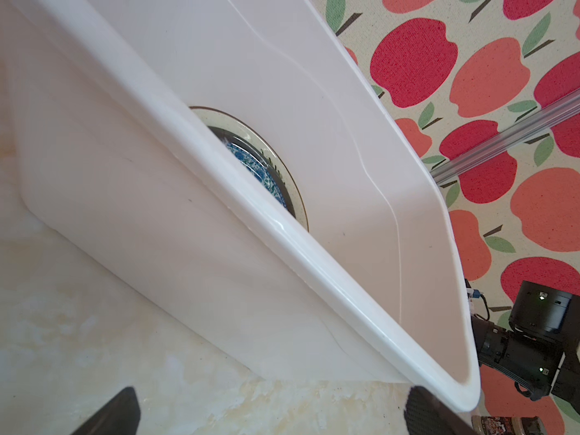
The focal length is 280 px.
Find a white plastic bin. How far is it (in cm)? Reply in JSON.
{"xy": [341, 302], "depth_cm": 11.9}
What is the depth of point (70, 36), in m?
0.079
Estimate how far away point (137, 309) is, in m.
0.226
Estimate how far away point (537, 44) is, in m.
0.517
